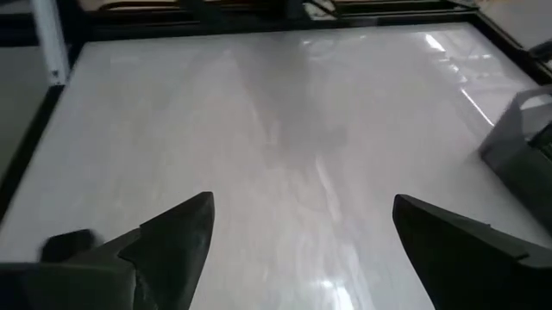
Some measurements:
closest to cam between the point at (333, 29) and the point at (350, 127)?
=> The point at (350, 127).
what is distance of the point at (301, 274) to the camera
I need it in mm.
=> About 252 mm.
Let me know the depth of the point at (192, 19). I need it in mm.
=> About 490 mm.
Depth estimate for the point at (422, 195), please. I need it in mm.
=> About 304 mm.
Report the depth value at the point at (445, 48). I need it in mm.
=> About 483 mm.
